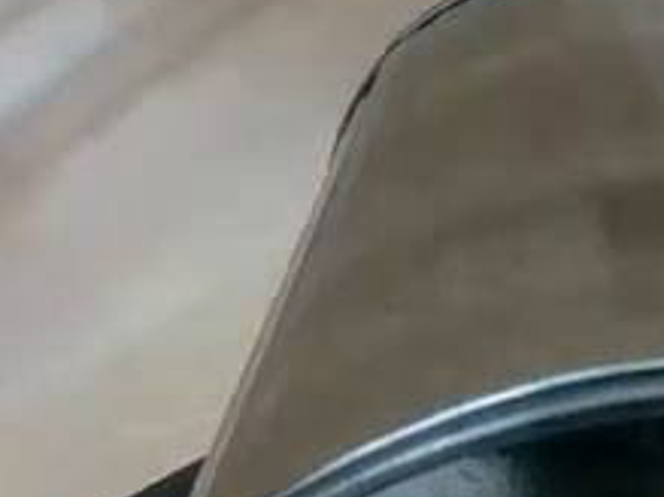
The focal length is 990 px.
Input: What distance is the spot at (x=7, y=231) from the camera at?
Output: about 19.0 cm
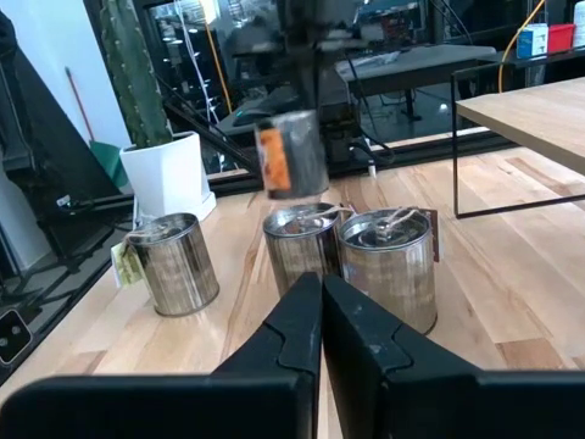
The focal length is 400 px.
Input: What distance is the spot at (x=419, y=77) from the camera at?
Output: about 94.5 cm
